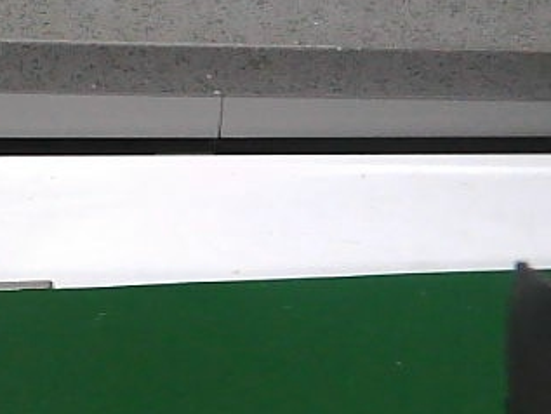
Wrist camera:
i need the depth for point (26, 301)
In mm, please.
Estimated at 414 millimetres.

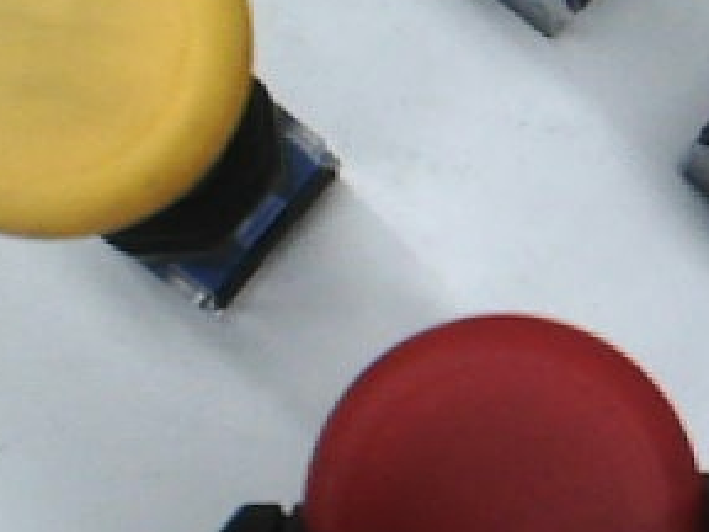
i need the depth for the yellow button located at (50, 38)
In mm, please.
Estimated at 120 millimetres.

